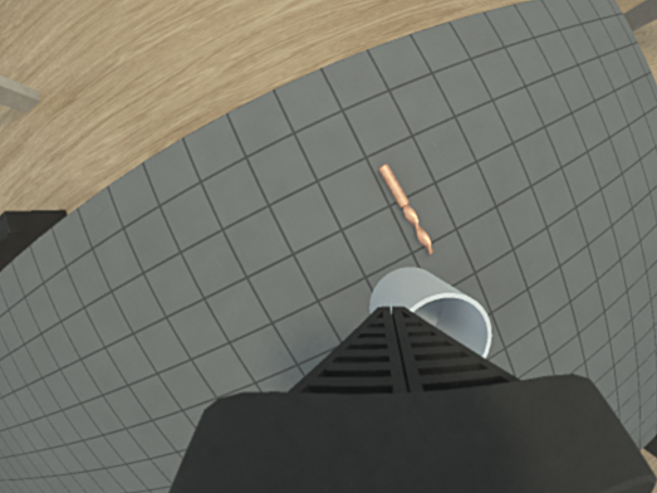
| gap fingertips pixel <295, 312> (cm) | 21 |
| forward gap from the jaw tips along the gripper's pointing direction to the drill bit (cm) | 19 |
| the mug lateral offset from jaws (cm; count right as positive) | +6 |
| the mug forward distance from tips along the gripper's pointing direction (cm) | 17 |
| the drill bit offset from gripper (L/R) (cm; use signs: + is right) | +3 |
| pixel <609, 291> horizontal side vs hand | right |
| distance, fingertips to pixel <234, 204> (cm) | 23 |
